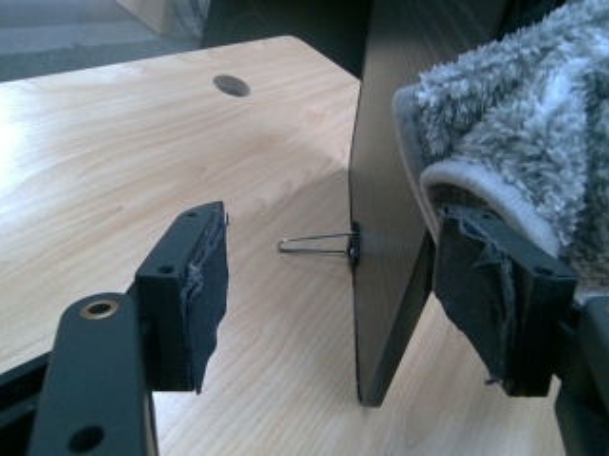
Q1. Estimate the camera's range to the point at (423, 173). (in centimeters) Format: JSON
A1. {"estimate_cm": 12.8}

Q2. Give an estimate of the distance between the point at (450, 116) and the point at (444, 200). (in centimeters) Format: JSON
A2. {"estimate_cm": 2.8}

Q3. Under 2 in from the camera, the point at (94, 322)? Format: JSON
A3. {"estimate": false}

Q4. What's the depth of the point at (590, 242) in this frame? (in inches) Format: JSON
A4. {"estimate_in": 4.1}

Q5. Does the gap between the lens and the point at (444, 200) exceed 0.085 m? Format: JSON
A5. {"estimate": true}

